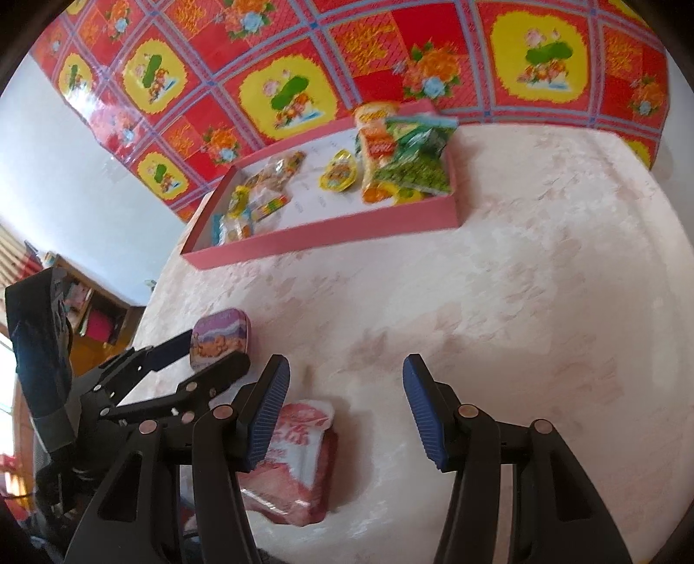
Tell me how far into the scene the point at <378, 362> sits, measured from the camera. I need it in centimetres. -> The range from the camera to the point at <378, 362> is 15.2 cm.
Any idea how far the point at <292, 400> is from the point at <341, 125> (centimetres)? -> The point at <292, 400> and the point at <341, 125> are 29.2 cm apart.
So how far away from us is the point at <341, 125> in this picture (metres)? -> The point at <341, 125> lies at roughly 0.273 m from the camera.
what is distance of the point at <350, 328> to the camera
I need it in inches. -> In this image, the depth of the point at <350, 328> is roughly 6.7 in.
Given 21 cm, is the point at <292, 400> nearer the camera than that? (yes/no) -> yes
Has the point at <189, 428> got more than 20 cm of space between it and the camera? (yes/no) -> no
